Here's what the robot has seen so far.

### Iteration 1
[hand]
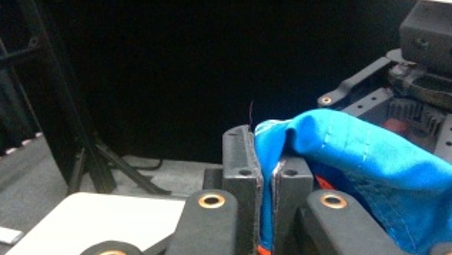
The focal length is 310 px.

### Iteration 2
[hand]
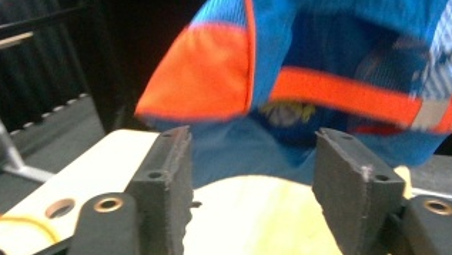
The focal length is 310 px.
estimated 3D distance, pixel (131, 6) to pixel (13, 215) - 45 inches.
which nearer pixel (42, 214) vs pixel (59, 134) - Pixel (42, 214).
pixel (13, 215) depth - 19 inches.
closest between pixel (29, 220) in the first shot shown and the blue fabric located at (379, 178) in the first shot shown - The blue fabric located at (379, 178) in the first shot shown.
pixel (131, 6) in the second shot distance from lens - 55 inches.
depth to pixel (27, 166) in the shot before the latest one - 81 inches.
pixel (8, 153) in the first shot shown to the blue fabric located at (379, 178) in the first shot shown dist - 107 inches.
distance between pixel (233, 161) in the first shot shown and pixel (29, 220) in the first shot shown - 72 inches.
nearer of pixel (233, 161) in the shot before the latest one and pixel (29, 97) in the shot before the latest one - Pixel (233, 161) in the shot before the latest one.
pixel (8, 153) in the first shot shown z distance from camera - 88 inches.
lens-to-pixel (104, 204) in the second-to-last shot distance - 23 inches.
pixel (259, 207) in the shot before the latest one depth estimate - 3 inches.
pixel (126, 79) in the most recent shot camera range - 61 inches.
